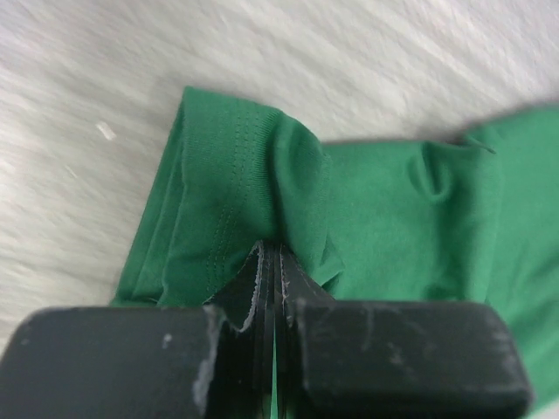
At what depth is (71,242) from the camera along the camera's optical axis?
4.98 inches

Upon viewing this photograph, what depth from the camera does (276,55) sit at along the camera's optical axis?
13.4cm

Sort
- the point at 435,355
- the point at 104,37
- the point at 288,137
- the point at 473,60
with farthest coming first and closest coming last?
the point at 473,60
the point at 288,137
the point at 104,37
the point at 435,355

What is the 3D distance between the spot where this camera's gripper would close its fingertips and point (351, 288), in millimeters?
52

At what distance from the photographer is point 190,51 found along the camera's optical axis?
124 millimetres

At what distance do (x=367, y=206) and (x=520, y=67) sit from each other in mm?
112

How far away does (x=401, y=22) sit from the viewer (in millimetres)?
149

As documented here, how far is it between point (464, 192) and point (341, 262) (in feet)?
0.236

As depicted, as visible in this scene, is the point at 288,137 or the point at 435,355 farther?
the point at 288,137

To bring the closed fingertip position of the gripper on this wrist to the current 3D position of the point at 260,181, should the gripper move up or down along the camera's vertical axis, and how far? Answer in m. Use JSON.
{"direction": "up", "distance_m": 0.031}

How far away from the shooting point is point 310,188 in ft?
0.482

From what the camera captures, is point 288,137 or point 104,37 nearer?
point 104,37

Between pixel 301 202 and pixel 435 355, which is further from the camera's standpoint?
pixel 301 202

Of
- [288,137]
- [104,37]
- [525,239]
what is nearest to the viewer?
[104,37]

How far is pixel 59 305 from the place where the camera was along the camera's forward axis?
0.135 meters

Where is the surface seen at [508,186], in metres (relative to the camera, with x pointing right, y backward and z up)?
(0.131, -0.195, 0.014)

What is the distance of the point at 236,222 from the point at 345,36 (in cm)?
9.0

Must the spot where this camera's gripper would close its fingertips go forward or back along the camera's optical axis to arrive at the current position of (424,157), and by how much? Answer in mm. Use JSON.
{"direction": "forward", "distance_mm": 20}

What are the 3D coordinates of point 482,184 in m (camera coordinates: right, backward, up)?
(0.101, -0.170, 0.013)

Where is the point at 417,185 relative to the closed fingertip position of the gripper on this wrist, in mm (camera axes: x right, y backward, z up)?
(72, -22, 31)

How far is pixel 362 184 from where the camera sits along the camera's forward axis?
162 mm

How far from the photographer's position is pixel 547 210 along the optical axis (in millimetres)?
212

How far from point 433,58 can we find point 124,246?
0.160m

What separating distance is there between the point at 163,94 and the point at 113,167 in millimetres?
32

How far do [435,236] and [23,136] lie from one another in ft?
0.612

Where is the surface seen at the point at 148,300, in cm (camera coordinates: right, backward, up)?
(-5.4, -14.0, -3.7)

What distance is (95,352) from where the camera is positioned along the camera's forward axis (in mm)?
32
